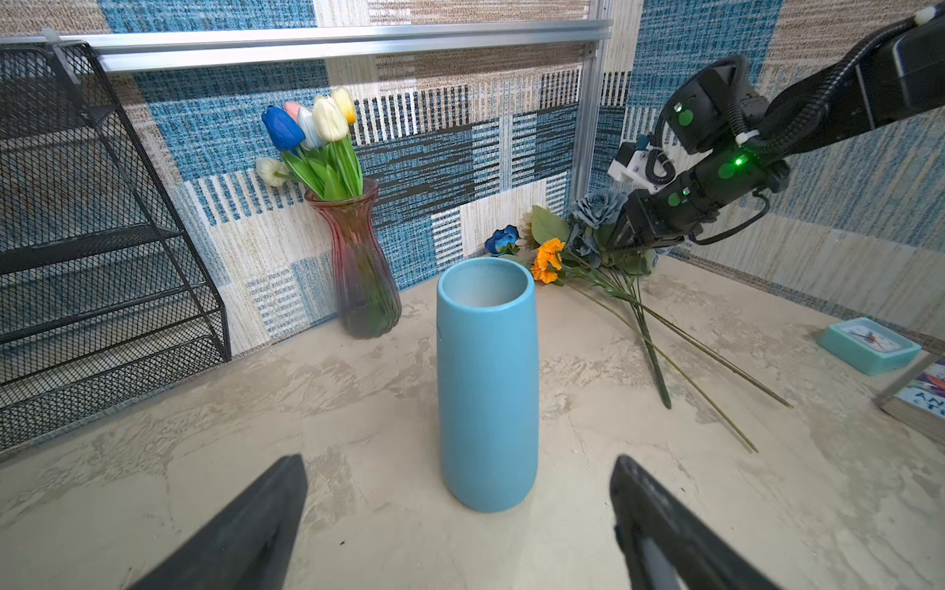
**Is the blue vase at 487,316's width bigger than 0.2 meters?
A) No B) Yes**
A

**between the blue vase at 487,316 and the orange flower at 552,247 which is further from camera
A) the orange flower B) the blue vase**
A

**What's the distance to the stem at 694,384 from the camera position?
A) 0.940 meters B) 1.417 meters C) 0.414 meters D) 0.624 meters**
C

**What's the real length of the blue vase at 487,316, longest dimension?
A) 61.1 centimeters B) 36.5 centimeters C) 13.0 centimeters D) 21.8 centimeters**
D

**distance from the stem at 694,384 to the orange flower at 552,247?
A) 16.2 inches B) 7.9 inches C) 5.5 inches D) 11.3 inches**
D

